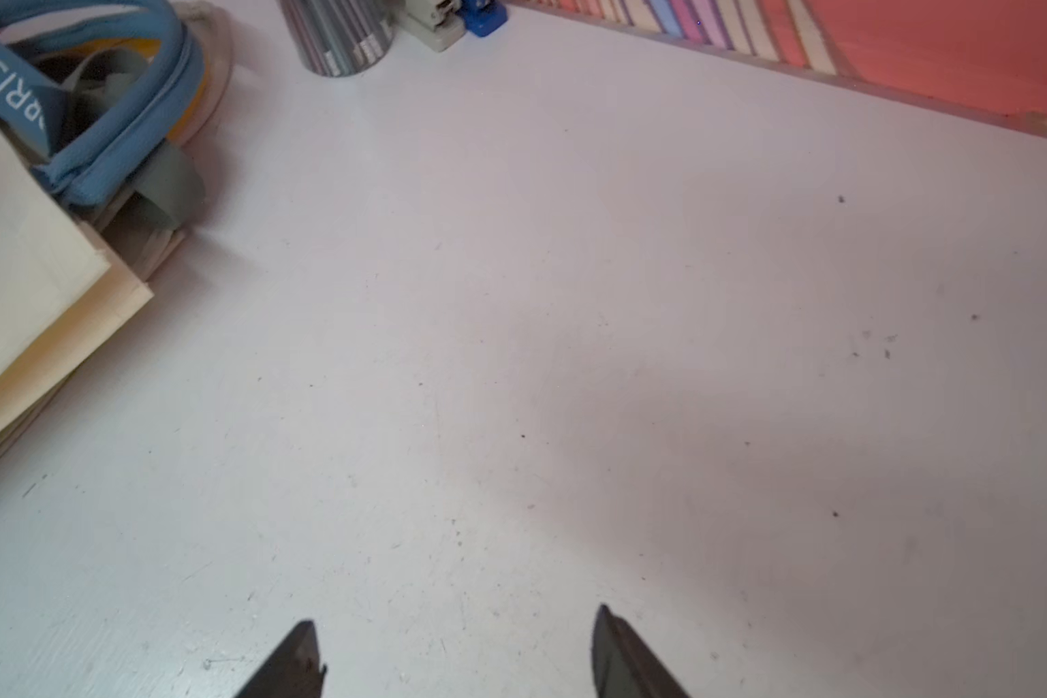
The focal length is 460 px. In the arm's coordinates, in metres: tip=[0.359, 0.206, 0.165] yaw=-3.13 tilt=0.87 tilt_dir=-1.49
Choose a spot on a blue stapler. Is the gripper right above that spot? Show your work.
Blue stapler: pixel (483, 14)
Where the gripper would land: (493, 615)
Error right in the picture ~ 0.000 m
Error up in the picture ~ 0.428 m
Picture right, in the arm's axes = (cos(yaw), sin(yaw)) = (cos(-3.13), sin(-3.13)) = (-1.000, -0.012)
Picture up, in the arm's axes = (-sin(yaw), cos(yaw)) = (0.012, -1.000)
Move = error right * picture right + error up * picture up = 0.000 * (-1.000, -0.012) + 0.428 * (0.012, -1.000) = (0.005, -0.428) m
New position = tip + move = (0.359, 0.206) + (0.005, -0.428) = (0.364, -0.222) m
Distance to move = sqrt(0.005**2 + (-0.428)**2) = 0.428 m
Lined up (within 0.02 m)? 0.428 >= 0.02, so no
